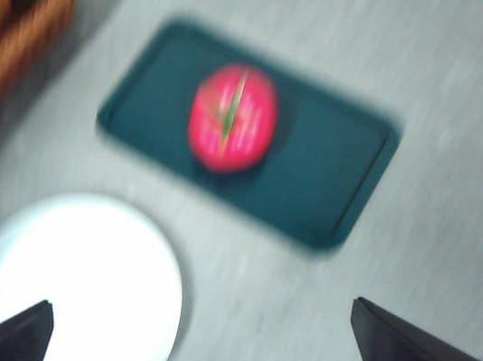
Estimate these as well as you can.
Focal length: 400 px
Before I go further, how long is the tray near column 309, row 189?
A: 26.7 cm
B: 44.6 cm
A
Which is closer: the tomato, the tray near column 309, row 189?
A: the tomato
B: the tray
A
